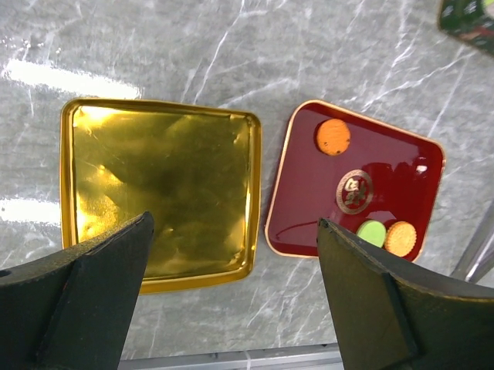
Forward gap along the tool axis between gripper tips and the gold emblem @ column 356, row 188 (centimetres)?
around 15.3 centimetres
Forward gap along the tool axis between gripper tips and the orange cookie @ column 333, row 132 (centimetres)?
around 18.1 centimetres
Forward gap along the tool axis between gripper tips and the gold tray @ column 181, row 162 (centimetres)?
around 12.0 centimetres
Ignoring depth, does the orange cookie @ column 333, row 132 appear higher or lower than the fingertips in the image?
higher
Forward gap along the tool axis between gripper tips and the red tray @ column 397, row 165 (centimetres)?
around 18.8 centimetres
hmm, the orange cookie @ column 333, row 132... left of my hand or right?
right
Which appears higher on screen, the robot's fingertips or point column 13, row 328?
the robot's fingertips
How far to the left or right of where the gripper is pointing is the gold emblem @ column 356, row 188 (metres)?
right by 0.138 metres
